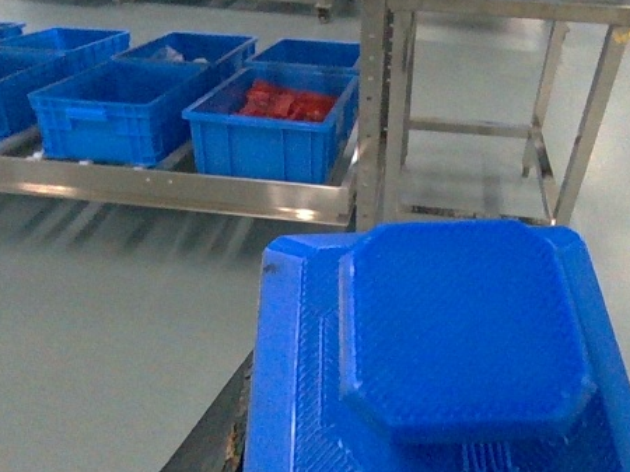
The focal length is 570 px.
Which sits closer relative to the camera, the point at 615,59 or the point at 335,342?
the point at 335,342

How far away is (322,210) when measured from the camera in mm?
1393

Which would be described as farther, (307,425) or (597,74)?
(597,74)

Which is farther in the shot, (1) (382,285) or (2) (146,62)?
(2) (146,62)

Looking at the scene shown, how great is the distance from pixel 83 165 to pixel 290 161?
1.714ft

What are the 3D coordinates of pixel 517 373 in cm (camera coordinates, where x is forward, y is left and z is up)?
(5.9, -2.2, -1.5)

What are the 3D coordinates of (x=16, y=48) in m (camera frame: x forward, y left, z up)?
(1.915, 0.961, 0.609)

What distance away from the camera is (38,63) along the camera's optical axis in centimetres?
189.0

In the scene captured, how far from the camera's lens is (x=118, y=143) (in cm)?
148.1

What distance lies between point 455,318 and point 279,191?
4.367ft

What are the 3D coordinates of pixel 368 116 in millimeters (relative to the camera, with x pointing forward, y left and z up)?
(1359, -131, 288)

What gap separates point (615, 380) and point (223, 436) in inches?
1.95

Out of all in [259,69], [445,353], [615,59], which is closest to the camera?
[445,353]

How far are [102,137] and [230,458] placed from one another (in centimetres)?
153.2

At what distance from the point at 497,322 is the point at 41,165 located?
159.7 centimetres

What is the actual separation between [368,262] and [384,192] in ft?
4.889

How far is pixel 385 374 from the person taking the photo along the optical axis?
0.060m

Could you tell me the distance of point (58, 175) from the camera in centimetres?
149.1

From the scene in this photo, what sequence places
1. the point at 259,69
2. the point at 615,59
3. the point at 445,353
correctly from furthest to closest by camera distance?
1. the point at 259,69
2. the point at 615,59
3. the point at 445,353

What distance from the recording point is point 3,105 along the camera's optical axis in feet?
5.253

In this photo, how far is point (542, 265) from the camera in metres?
0.067

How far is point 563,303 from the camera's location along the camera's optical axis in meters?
0.064

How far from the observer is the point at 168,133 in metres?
1.536
